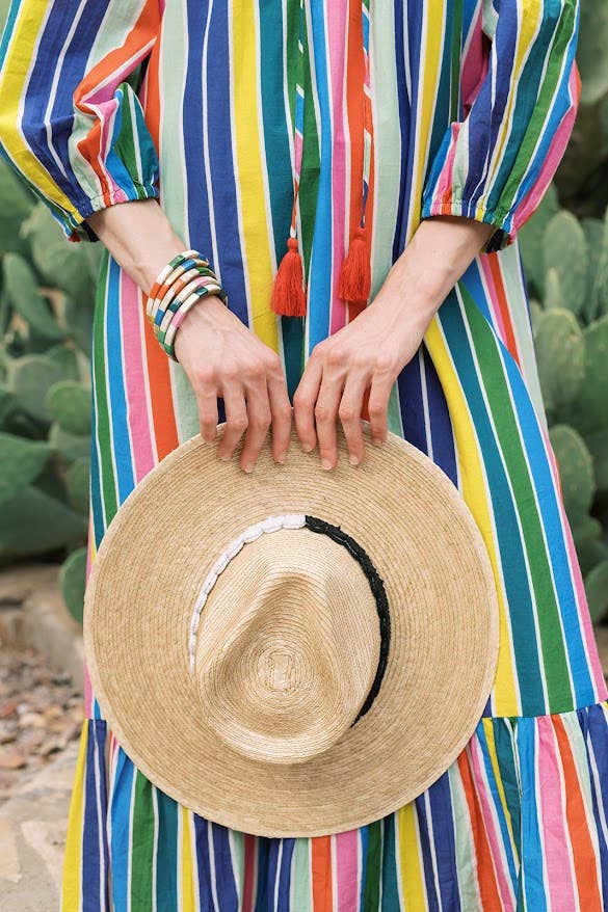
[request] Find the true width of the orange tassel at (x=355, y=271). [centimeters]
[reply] Roughly 2.5 centimeters.
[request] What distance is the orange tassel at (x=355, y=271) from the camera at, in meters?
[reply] Roughly 1.596 meters.
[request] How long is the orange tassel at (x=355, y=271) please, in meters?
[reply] Roughly 0.065 meters.
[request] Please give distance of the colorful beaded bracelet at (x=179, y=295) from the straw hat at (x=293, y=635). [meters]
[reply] Roughly 0.307 meters.
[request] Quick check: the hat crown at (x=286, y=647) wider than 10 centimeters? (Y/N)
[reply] Y.
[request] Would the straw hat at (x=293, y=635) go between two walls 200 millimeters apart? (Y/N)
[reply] N.
